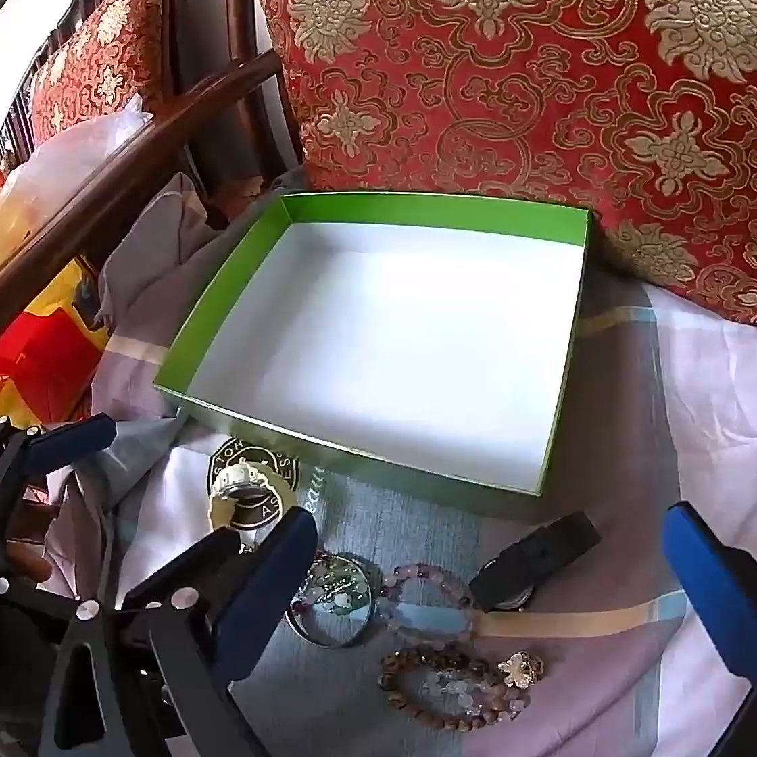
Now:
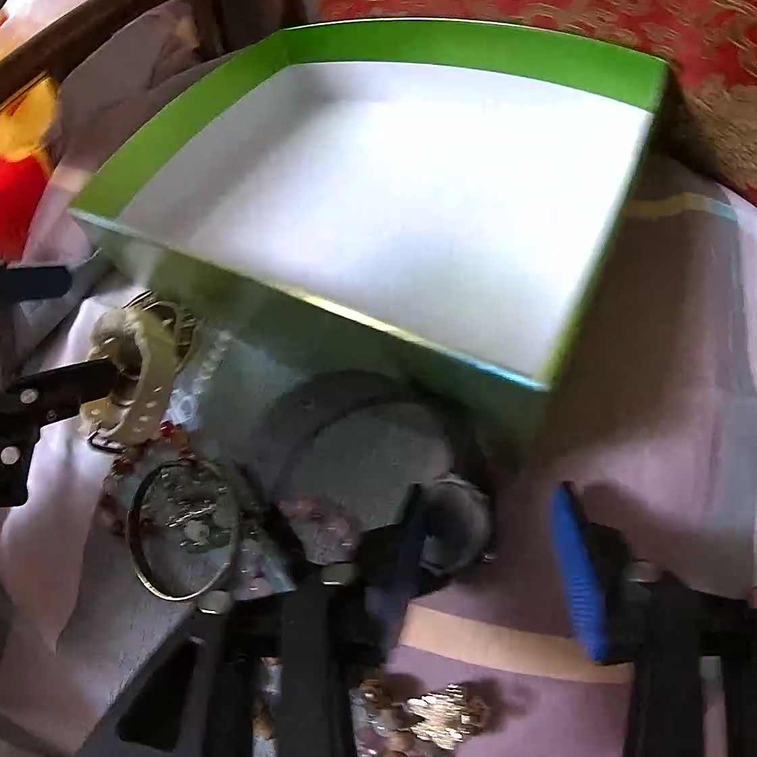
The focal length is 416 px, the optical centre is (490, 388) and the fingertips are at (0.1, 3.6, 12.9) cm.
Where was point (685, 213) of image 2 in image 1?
[616, 327]
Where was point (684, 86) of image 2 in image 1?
[605, 228]
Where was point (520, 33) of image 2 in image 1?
[479, 202]
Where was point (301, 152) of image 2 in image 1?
[321, 305]
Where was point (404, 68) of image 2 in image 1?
[389, 228]
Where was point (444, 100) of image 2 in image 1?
[425, 251]
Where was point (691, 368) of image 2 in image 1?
[627, 444]
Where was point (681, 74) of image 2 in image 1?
[602, 220]
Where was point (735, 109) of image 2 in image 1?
[644, 239]
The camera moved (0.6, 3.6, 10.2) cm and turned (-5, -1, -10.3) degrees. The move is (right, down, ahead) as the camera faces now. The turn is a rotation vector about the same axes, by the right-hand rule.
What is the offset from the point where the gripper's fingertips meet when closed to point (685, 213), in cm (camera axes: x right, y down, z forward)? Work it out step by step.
In image 1: (616, 327)
Lens distortion: too large to triangulate
Estimated depth ≈ 18.0 cm
Right of the camera ≈ 9.8 cm
Down from the camera ≈ -8.8 cm
From the fingertips = (right, down, depth) - fingertips = (9.8, -8.8, 18.0) - (0.1, 3.6, 12.9) = (9.7, -12.4, 5.1) cm
Between the fingers? no
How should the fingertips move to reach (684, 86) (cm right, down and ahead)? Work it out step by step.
In image 1: (605, 228)
Lens distortion: too large to triangulate
Estimated depth ≈ 15.1 cm
Right of the camera ≈ 9.8 cm
Down from the camera ≈ -15.3 cm
From the fingertips = (right, down, depth) - fingertips = (9.8, -15.3, 15.1) - (0.1, 3.6, 12.9) = (9.7, -18.9, 2.2) cm
Between the fingers? no
